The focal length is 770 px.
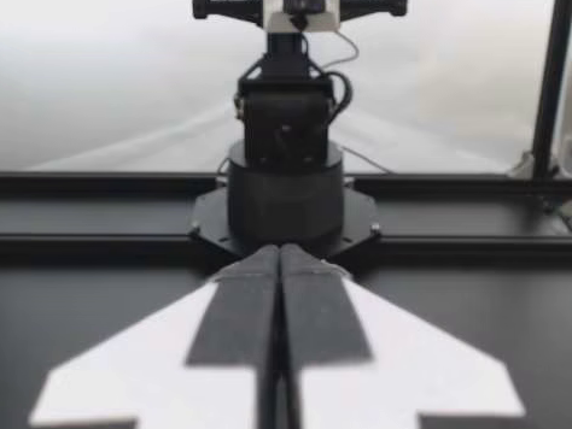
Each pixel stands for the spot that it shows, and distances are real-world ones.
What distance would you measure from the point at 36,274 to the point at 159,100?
0.910 ft

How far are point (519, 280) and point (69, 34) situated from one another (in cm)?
55.1

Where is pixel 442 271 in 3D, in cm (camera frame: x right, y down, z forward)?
(14.6, 5.4, 72.1)

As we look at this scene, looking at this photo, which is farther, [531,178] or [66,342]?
[531,178]

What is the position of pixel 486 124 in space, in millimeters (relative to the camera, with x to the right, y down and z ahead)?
(240, -108, 923)

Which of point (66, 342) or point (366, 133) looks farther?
point (366, 133)

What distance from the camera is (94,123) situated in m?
0.91

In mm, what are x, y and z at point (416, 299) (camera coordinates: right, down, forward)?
(116, 76, 682)

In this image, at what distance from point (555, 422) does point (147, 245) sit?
1.309 ft

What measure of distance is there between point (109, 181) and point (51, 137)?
0.349ft

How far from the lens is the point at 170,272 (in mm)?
717

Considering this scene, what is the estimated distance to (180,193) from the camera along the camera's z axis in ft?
2.85

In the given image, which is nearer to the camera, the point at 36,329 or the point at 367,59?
the point at 36,329

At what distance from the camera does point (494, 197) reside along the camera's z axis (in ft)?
2.82

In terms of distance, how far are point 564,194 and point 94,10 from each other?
0.56 metres

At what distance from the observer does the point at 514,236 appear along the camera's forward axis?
74.2 cm

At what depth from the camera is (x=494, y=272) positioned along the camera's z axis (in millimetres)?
717

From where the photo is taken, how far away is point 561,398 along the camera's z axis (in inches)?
22.02

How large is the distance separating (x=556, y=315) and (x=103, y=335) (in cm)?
38.4

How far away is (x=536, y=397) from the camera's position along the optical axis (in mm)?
561

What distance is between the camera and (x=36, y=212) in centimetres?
83.1
